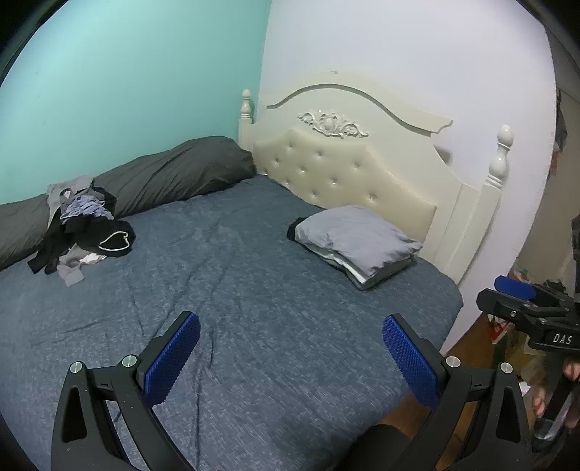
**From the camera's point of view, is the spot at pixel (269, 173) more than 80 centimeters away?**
yep

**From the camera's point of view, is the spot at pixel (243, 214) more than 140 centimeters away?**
nope

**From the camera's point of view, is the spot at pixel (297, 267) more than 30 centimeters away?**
yep

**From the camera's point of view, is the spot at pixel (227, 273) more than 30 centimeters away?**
yep

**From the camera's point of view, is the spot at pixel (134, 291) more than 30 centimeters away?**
yep

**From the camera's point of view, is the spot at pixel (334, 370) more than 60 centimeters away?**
nope

